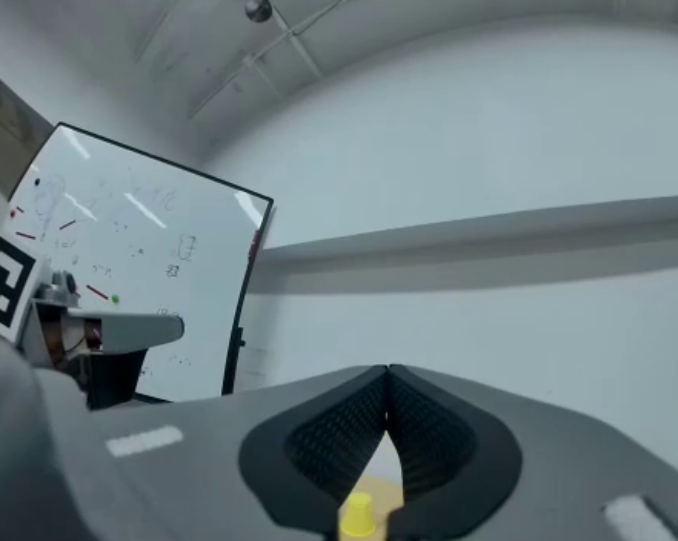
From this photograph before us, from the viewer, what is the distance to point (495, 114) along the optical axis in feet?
1.894

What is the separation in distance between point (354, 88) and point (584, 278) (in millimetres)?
1521

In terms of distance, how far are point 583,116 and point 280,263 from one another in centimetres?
136.6

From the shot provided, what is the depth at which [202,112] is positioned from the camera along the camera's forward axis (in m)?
2.163

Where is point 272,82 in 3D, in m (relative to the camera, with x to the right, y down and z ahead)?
(-0.659, -1.621, 1.696)

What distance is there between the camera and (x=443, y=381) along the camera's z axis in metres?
0.088

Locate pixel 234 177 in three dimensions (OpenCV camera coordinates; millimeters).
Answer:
(-771, -647, 1579)

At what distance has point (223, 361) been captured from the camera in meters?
0.811

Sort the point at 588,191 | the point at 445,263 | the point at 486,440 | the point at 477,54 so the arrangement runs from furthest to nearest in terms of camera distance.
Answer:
the point at 477,54
the point at 445,263
the point at 588,191
the point at 486,440

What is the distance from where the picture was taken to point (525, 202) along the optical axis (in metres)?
0.446

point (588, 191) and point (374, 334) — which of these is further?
point (374, 334)

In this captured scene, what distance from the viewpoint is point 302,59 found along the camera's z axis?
57.75 inches

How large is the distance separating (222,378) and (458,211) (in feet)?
3.133

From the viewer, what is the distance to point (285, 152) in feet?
4.160

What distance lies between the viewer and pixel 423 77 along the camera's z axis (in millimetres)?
878

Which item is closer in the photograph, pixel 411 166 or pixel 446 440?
pixel 446 440

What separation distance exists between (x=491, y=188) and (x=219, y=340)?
1019mm

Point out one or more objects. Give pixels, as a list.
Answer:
- yellow cup (357, 517)
